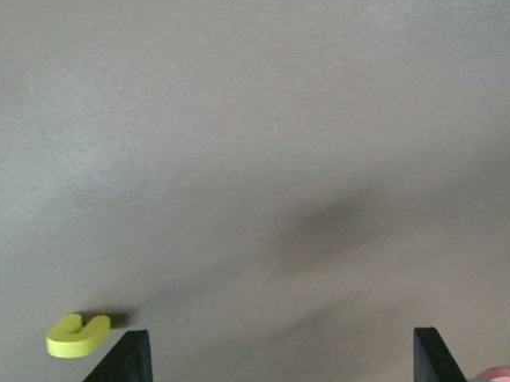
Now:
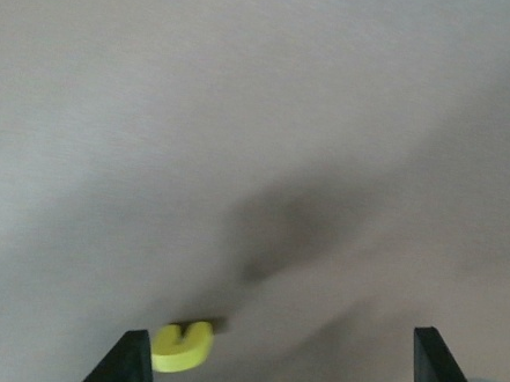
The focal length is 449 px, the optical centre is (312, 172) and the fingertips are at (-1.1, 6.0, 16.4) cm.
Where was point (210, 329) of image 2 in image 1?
[109, 323]
